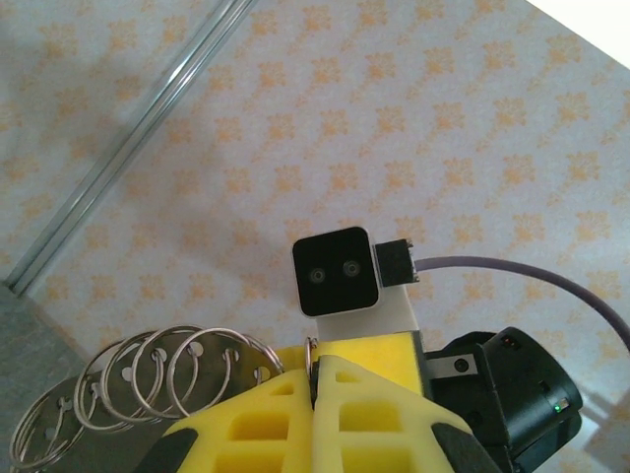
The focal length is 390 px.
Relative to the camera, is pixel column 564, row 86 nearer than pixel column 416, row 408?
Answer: no
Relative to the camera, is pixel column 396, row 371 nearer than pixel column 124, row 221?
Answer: yes
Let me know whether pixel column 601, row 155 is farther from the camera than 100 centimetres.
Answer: no
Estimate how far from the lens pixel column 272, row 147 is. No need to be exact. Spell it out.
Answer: sixty-eight centimetres
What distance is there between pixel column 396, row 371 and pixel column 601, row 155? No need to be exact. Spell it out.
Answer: seventy centimetres
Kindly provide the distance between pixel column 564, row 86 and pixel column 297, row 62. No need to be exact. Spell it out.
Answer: forty-four centimetres
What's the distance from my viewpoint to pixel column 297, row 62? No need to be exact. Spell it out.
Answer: sixty-seven centimetres
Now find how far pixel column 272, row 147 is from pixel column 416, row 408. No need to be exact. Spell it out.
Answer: sixty-four centimetres
